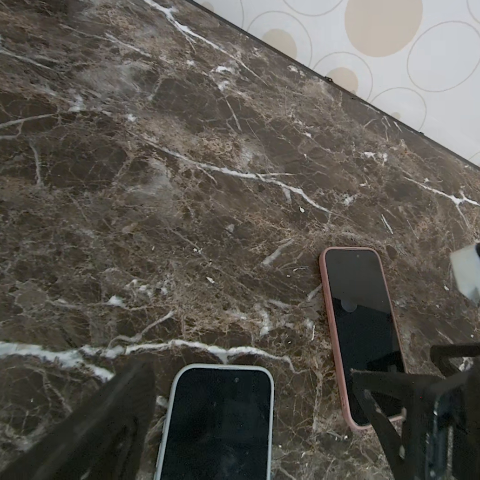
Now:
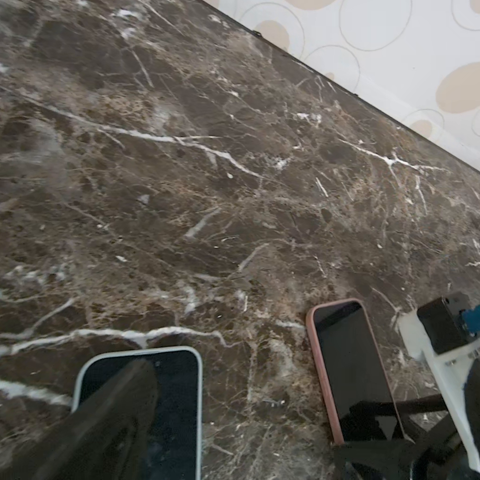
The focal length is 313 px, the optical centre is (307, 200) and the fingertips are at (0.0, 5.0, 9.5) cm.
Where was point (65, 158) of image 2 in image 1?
[172, 190]
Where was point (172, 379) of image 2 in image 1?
[247, 396]
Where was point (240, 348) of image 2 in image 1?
[307, 376]
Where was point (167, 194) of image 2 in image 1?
[248, 224]
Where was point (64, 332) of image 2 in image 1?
[163, 340]
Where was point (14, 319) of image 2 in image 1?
[128, 324]
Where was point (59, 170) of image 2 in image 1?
[167, 200]
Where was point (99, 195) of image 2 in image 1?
[195, 223]
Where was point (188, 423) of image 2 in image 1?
[260, 441]
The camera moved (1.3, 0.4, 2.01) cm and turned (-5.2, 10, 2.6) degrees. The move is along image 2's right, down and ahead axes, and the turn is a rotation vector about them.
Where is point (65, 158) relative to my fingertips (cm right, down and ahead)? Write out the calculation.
Same point in image 1: (172, 190)
Lens distortion: small
Corrected for the turn = (172, 190) rotated by (5.2, -10, -2.6) degrees = (99, 167)
Parallax in x = 99 - 65 = 34 px
Pixels from centre = 99 - 307 = -208 px
Depth = (focal length * move right - pixels from centre * move ahead) / parallax = (313 * 1.3 - (-208) * 2.01) / 34 = (406.9 - (-418.08)) / 34 = 824.98 / 34 = 24.3 cm
Right of the camera ≈ -18.8 cm
Down from the camera ≈ -3.1 cm
From the fingertips = (right, down, depth) - fingertips = (-18.8, -3.1, 24.3) - (0.0, 5.0, 9.5) = (-18.8, -8.1, 14.8) cm
Between the fingers? no
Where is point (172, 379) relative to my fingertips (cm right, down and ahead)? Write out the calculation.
Same point in image 1: (247, 396)
Lens distortion: small
Corrected for the turn = (247, 396) rotated by (5.2, -10, -2.6) degrees = (201, 370)
Parallax in x = 201 - 172 = 29 px
Pixels from centre = 201 - 307 = -106 px
Depth = (focal length * move right - pixels from centre * move ahead) / parallax = (313 * 1.3 - (-106) * 2.01) / 29 = (406.9 - (-213.06)) / 29 = 619.96 / 29 = 21.4 cm
Right of the camera ≈ -9.3 cm
Down from the camera ≈ 11.5 cm
From the fingertips = (right, down, depth) - fingertips = (-9.3, 11.5, 21.4) - (0.0, 5.0, 9.5) = (-9.3, 6.5, 11.9) cm
Between the fingers? no
